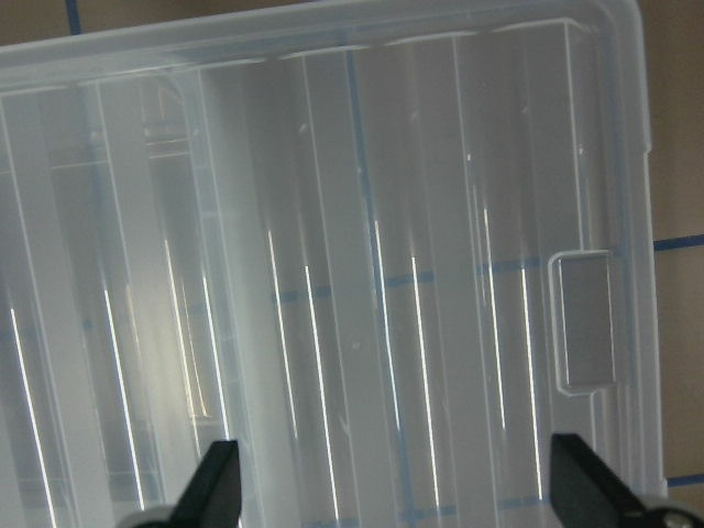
Query: Looking at this photo, what's the depth of the spot at pixel (667, 35)?
Result: 18.0 inches
Query: What is the depth value of the spot at pixel (245, 475)?
Result: 19.9 inches
Query: What's the distance to the spot at pixel (679, 222) from the camera position?
Result: 18.7 inches
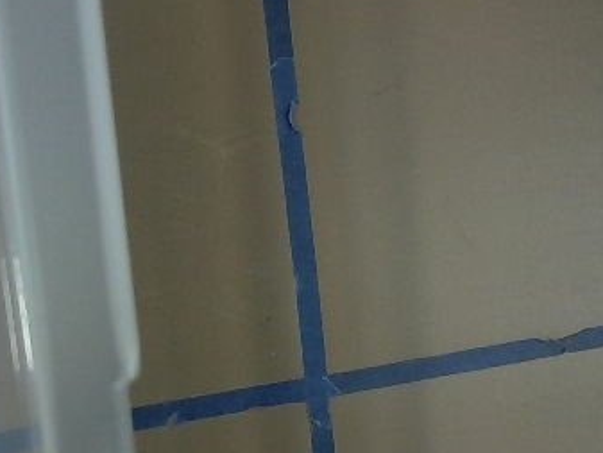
Query: Looking at this photo, what's the depth of the spot at pixel (40, 393)?
Result: 12.7 inches
Query: What is the depth value of the spot at pixel (38, 398)?
Result: 12.7 inches
Query: What's the distance to the spot at pixel (301, 348) from the camera position?
Result: 13.7 inches
